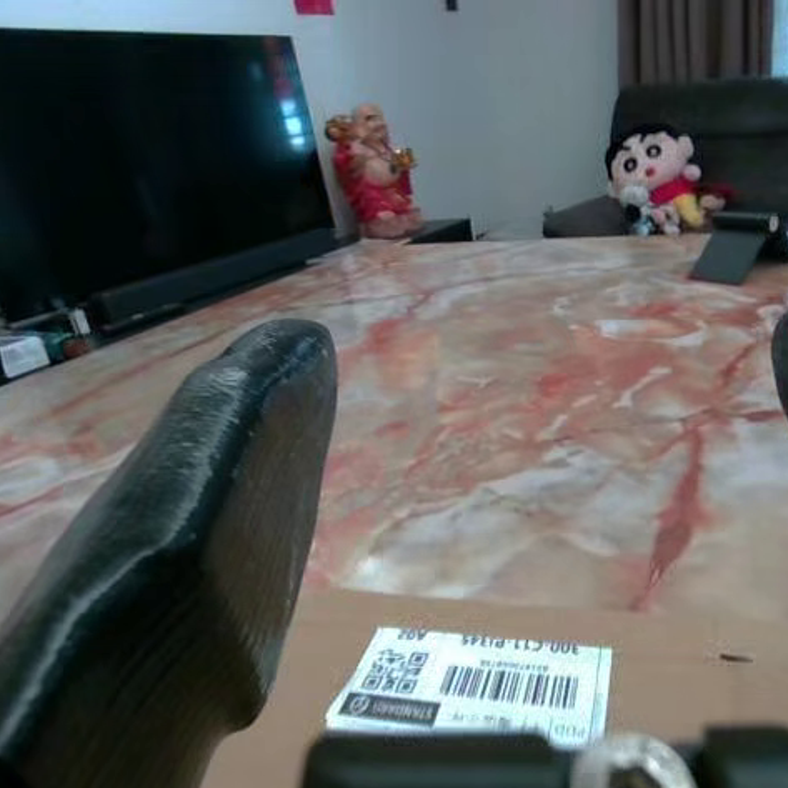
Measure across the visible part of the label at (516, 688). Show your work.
Real size ~ 9.6 cm
Endpoints: (351, 678), (609, 694)
Size in pixels = sqrt((609 - 351)**2 + (694 - 678)**2) = 258 px
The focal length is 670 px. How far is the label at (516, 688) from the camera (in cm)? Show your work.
Distance = focal length * real size / size in pixels = 670 * 9.6 / 258 = 24.9 cm
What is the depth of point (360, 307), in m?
0.779
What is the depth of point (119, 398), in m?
0.610
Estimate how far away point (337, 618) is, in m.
0.288
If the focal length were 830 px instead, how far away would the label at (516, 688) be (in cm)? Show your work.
Distance = focal length * real size / size in pixels = 830 * 9.6 / 258 = 30.9 cm
